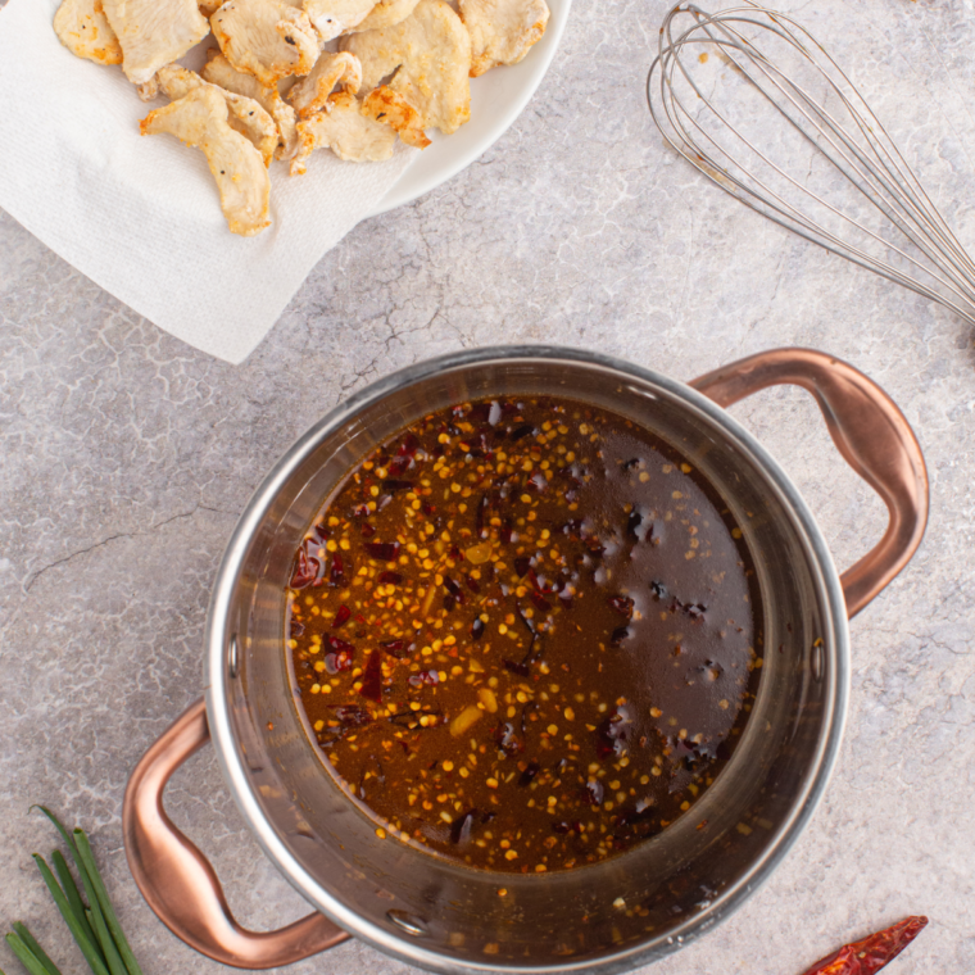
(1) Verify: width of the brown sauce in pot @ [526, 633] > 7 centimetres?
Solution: yes
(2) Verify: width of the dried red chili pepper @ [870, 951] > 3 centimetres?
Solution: no
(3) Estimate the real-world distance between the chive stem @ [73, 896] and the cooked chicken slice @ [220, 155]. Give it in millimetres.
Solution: It's about 244 millimetres.
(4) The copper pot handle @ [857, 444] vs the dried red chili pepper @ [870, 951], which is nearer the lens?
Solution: It's the copper pot handle.
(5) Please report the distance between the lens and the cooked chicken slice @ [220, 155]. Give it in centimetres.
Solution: 29 centimetres or so.
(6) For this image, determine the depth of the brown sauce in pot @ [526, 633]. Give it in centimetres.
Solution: Depth: 31 centimetres.
